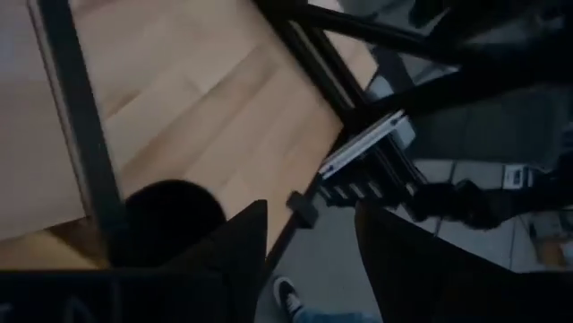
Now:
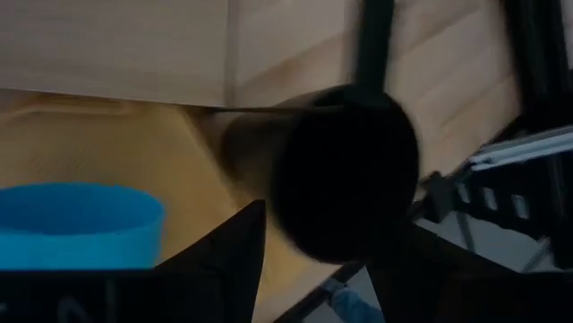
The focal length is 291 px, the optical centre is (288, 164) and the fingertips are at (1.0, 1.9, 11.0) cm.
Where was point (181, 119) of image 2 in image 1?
[50, 238]
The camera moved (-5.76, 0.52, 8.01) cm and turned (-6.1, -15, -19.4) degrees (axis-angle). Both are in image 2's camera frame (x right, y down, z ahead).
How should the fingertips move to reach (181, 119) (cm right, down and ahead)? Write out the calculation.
In image 1: (50, 238)
Lens distortion: small, but the parallax is too slight for a reliable depth
Depth by eye ≈ 17.8 cm
Right of the camera = (x - centre x) · depth / focal length = (181 - 288) · 17.8 / 291 = -6.5 cm
Down from the camera = (y - centre y) · depth / focal length = (119 - 164) · 17.8 / 291 = -2.8 cm
From the fingertips = (right, down, depth) - fingertips = (-6.5, -2.8, 17.8) - (1.0, 1.9, 11.0) = (-7.5, -4.7, 6.8) cm
Between the fingers? no
